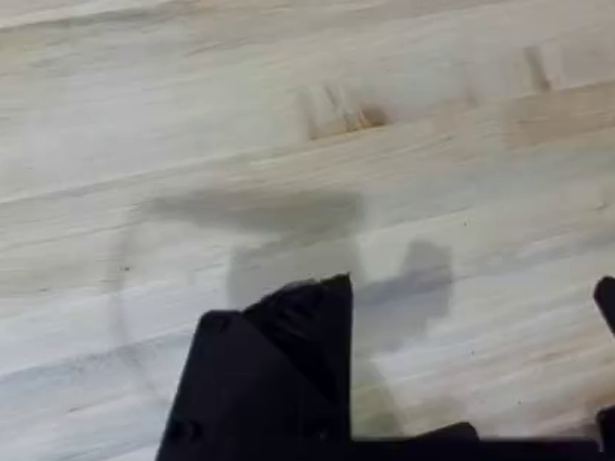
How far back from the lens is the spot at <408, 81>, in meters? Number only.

0.496

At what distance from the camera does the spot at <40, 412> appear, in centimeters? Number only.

46.8

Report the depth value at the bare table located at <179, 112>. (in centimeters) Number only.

47.9

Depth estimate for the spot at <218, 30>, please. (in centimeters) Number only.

48.2

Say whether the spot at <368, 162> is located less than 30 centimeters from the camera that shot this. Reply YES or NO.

NO

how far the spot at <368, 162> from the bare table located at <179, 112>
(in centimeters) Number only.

17.0

